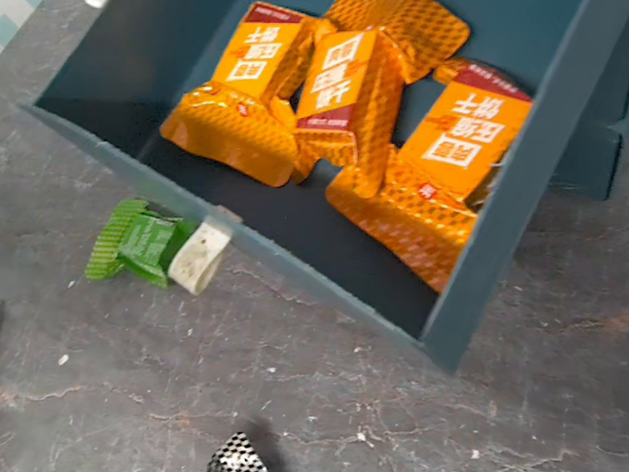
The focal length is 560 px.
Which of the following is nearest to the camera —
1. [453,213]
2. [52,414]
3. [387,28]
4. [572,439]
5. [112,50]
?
[453,213]

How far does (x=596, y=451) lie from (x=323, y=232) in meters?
0.186

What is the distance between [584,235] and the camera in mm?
334

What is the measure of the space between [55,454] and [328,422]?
20.0 centimetres

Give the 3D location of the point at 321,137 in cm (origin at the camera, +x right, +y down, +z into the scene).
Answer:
(0.3, -3.6, 21.8)

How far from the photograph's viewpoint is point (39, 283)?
47.1 centimetres

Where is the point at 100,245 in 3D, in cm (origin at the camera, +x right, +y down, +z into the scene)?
(-16.9, 0.7, 44.8)

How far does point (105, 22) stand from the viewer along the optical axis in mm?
244

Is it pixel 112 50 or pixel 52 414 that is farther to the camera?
pixel 52 414

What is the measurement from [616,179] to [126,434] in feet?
1.122

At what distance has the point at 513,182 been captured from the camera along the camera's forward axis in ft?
0.508

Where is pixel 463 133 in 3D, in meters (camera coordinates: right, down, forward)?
(0.052, -0.034, 0.195)

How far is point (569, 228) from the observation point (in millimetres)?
339

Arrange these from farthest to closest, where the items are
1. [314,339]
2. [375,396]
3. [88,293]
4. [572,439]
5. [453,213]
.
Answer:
[88,293] > [314,339] > [375,396] > [572,439] > [453,213]

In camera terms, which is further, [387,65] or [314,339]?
[314,339]

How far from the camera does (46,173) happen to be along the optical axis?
0.532 m

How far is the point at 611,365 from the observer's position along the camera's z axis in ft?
0.980

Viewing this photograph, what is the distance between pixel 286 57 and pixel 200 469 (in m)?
0.244

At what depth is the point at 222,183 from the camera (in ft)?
0.827

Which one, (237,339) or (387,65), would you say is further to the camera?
(237,339)

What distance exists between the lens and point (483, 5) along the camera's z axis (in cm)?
23.3

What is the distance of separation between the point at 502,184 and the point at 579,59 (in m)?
0.051

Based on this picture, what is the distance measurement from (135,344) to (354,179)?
26.0cm
